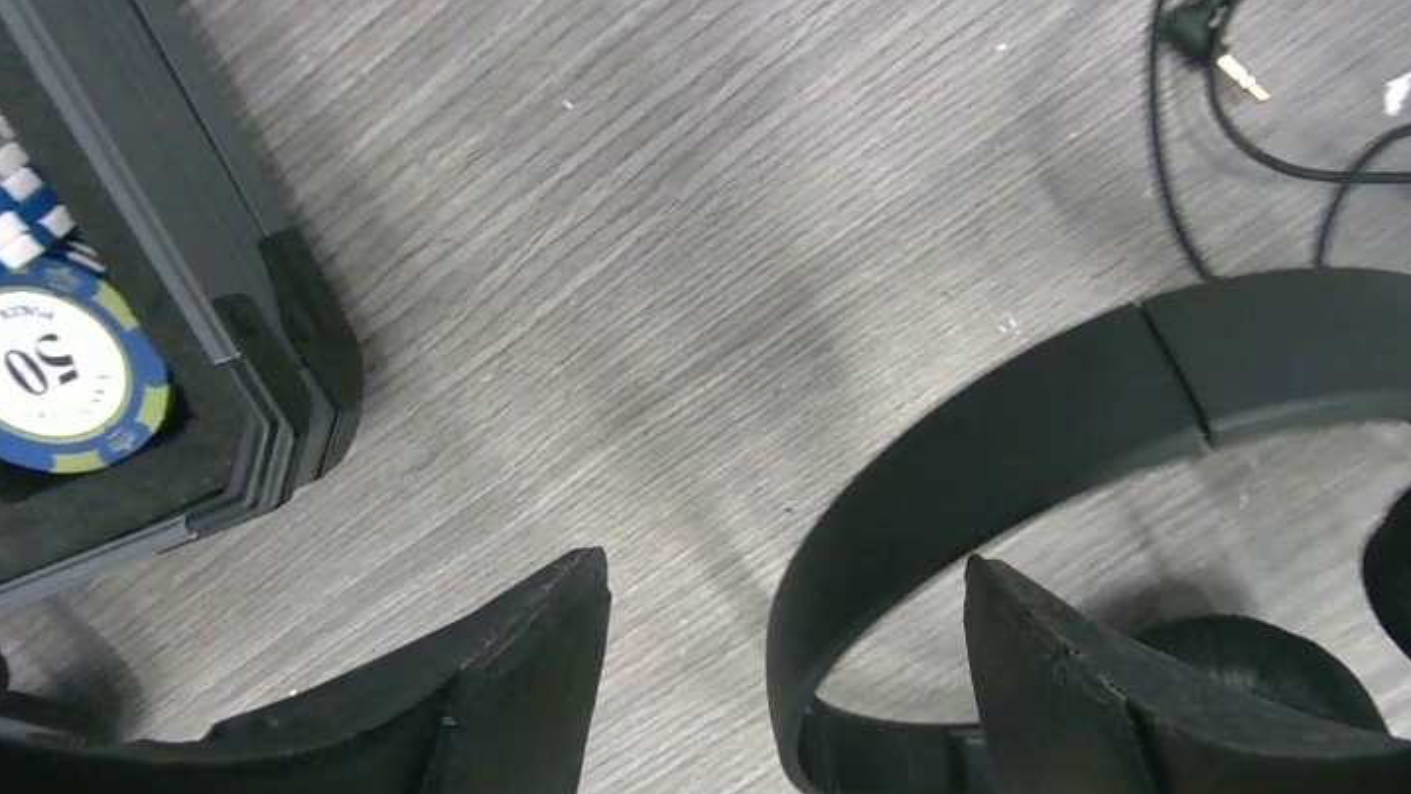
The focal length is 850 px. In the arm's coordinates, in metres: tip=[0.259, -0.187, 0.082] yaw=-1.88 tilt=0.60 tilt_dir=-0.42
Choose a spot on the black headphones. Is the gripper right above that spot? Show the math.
Black headphones: at (1242, 357)
Spot straight below the gripper: (783, 572)
Gap right in the image ≈ 0.053 m
Gap up in the image ≈ 0.043 m
Image right, in the arm's axes = (cos(yaw), sin(yaw)) = (cos(-1.88), sin(-1.88)) = (-0.304, -0.953)
Image up, in the arm's axes = (-sin(yaw), cos(yaw)) = (0.953, -0.304)
Move = gap right · image right + gap up · image up = 0.053 · (-0.304, -0.953) + 0.043 · (0.953, -0.304) = (0.025, -0.064) m
New position = tip + move = (0.259, -0.187) + (0.025, -0.064) = (0.284, -0.251) m
Distance to move = √(0.025² + (-0.064)²) = 0.069 m
Lined up (within 0.02 m)? 0.069 ≥ 0.02, so no
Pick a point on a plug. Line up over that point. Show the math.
Plug: at (1201, 50)
Spot straight below the gripper: (783, 572)
Gap right in the image ≈ 0.099 m
Gap up in the image ≈ 0.098 m
Image right, in the arm's axes = (cos(yaw), sin(yaw)) = (cos(-1.88), sin(-1.88)) = (-0.304, -0.953)
Image up, in the arm's axes = (-sin(yaw), cos(yaw)) = (0.953, -0.304)
Move = gap right · image right + gap up · image up = 0.099 · (-0.304, -0.953) + 0.098 · (0.953, -0.304) = (0.063, -0.124) m
New position = tip + move = (0.259, -0.187) + (0.063, -0.124) = (0.322, -0.311) m
Distance to move = √(0.063² + (-0.124)²) = 0.139 m
Lined up already (within 0.02 m)? 0.139 ≥ 0.02, so no
